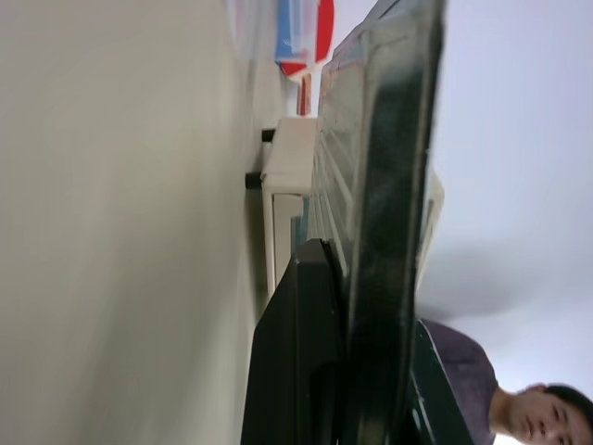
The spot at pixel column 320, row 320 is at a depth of 2.5 inches.
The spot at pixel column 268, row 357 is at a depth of 2.4 inches.
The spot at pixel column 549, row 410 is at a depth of 35.6 inches.
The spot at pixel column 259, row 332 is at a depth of 2.6 inches.
